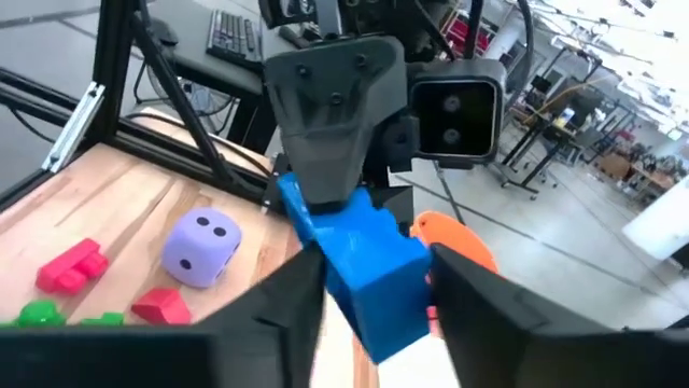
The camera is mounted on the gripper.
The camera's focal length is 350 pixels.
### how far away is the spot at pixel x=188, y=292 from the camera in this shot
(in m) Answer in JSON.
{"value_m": 0.473}

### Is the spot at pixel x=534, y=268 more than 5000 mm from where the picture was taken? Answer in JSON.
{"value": false}

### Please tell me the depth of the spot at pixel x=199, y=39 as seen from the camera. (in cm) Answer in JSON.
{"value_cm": 100.5}

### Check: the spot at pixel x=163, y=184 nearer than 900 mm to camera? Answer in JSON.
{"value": true}

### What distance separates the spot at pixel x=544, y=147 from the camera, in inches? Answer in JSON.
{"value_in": 193.8}

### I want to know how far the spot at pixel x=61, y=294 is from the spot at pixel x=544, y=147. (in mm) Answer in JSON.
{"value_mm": 5580}

